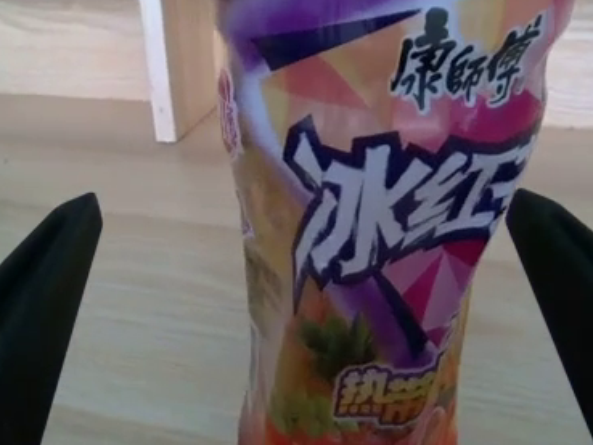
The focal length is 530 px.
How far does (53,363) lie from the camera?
3.56 inches

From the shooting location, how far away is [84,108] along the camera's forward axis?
0.515 meters

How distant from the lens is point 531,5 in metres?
0.069

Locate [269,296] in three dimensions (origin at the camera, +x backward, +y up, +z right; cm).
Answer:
(-10.8, -1.5, -0.6)

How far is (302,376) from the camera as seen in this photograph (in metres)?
0.111

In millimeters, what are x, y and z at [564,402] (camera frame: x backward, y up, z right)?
(-197, -67, 99)

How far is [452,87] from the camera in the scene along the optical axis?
73 millimetres

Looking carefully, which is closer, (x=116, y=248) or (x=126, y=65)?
(x=116, y=248)

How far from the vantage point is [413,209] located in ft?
0.273

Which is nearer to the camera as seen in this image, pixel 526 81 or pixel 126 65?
pixel 526 81

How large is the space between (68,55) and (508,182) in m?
0.543

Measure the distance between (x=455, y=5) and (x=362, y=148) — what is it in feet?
0.072

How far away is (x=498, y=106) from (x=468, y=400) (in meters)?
0.151

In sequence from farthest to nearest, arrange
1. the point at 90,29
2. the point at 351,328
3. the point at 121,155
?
the point at 90,29, the point at 121,155, the point at 351,328

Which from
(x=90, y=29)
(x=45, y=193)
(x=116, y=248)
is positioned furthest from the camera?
(x=90, y=29)

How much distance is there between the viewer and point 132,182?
366 millimetres

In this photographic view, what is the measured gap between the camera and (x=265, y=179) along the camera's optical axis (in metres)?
0.088

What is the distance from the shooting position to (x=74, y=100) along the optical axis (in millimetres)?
541

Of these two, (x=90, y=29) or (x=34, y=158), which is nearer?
(x=34, y=158)

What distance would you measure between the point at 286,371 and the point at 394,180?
0.054m

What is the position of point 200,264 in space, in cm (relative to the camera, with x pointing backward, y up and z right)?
(-27.5, -2.3, -5.1)

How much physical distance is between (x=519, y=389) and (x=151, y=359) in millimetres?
145
